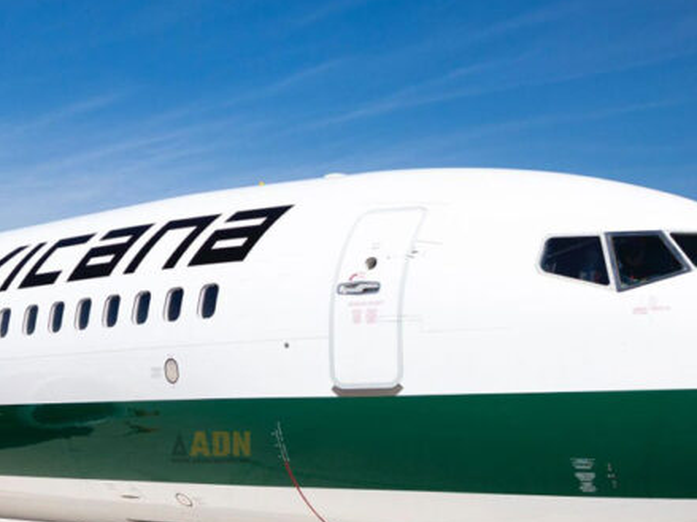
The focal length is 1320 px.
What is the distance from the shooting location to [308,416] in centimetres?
971

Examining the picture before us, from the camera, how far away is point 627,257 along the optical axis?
9.00 meters

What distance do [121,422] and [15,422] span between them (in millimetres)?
1538

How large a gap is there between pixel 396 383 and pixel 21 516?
5150 mm

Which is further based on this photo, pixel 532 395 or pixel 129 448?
pixel 129 448

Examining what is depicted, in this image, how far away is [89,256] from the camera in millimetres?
11950

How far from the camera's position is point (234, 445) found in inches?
399

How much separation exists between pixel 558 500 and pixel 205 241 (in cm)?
378

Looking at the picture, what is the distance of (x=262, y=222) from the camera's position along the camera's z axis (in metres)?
10.7

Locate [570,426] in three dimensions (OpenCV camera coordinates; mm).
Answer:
(1419, 1068, 8710)

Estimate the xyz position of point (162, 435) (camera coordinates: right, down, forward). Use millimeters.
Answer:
(-1504, 1419, 10609)

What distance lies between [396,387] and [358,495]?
897 millimetres

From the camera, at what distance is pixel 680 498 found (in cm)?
849

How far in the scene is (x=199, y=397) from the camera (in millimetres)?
10338

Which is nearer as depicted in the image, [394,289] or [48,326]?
[394,289]

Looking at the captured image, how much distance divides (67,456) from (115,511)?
2.13 ft

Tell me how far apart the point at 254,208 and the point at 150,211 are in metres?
1.58

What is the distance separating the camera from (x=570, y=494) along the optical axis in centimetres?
874

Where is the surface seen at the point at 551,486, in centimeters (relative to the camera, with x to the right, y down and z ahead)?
(132, 147, 879)

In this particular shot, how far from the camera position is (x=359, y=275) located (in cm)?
977
